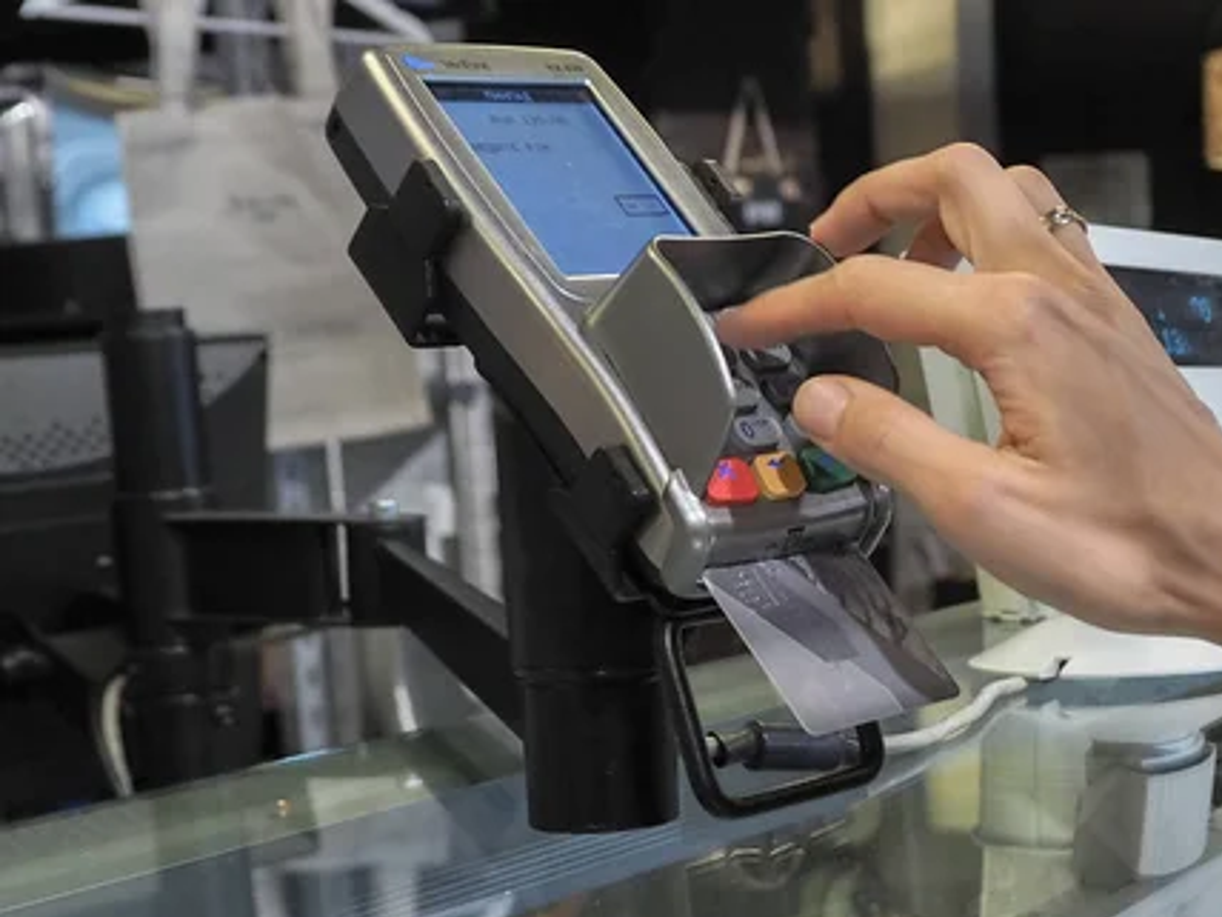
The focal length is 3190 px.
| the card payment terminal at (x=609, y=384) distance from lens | 96 centimeters |
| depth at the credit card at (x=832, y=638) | 99 centimeters |
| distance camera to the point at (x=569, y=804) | 105 centimeters |
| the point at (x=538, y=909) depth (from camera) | 119 centimeters |
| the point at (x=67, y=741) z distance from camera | 174 centimeters |
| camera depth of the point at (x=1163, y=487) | 89 centimeters |
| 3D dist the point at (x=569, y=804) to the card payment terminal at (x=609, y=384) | 16 centimeters |
